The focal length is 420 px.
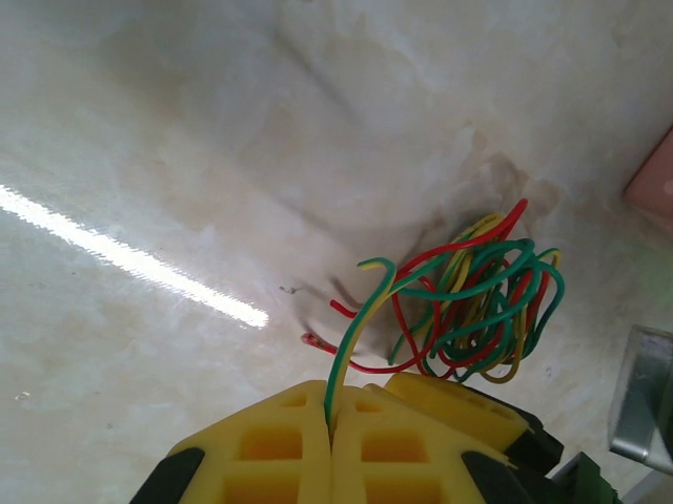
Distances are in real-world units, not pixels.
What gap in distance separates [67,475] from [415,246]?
184 millimetres

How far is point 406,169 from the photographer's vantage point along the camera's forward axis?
16.8 cm

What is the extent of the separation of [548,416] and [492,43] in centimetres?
30.8

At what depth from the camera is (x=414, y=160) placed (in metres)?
0.167

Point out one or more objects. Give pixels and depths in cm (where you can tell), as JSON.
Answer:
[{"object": "worktop", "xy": [159, 158], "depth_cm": 13.0}, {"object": "cables", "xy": [477, 305]}]

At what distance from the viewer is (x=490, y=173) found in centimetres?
18.6

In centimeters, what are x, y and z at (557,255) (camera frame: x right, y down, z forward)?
(12.5, 0.0, 22.4)

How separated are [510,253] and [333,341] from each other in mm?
98

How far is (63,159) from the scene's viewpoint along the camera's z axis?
121mm

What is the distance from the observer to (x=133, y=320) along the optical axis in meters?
0.155

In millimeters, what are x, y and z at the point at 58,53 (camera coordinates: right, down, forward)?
(-72, -54, 108)

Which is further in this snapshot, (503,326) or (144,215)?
(503,326)

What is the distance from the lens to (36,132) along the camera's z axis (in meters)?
0.115

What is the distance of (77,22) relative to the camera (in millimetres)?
107

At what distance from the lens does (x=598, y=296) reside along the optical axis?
277mm

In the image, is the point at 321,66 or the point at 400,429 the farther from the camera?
the point at 321,66

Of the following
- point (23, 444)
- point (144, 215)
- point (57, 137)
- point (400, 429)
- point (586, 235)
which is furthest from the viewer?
point (586, 235)
